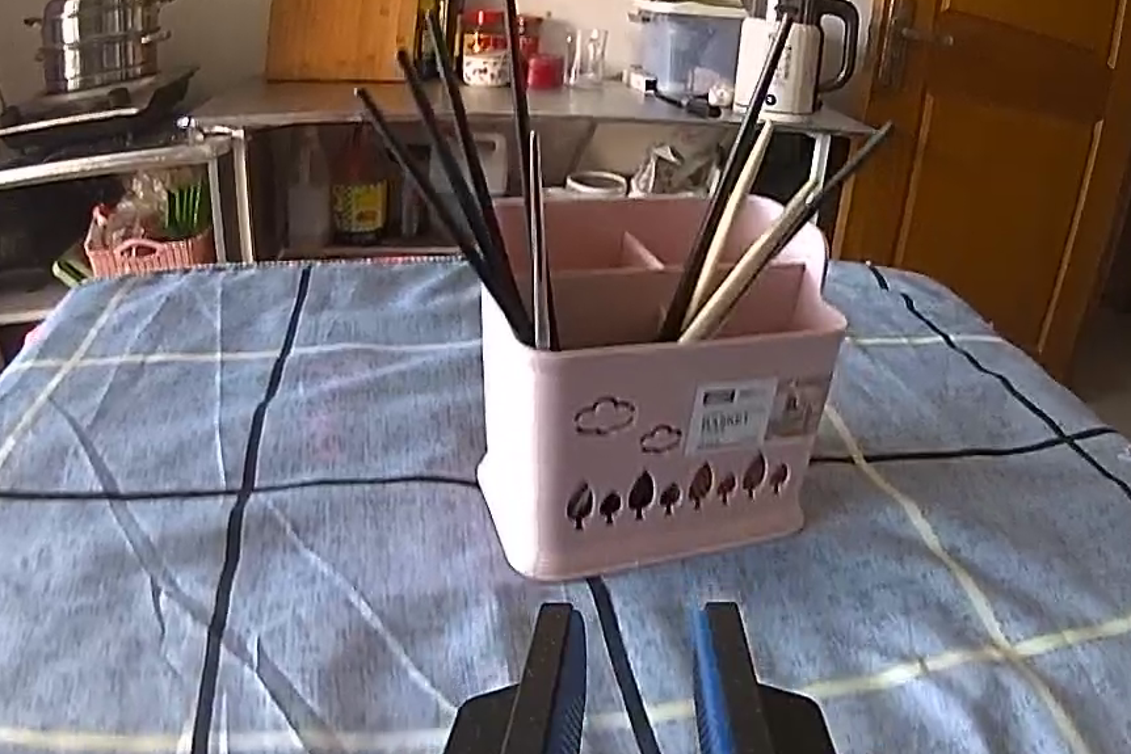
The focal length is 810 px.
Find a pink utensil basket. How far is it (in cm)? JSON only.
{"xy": [630, 450], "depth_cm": 33.3}
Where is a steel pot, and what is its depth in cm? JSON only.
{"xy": [105, 29], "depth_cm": 105.0}
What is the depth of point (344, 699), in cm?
27.3
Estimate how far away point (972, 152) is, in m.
1.554
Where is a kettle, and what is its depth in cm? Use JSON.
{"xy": [804, 78], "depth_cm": 129.4}
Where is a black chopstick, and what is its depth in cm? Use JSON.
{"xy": [681, 302], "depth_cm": 32.3}
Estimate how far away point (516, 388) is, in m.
0.317
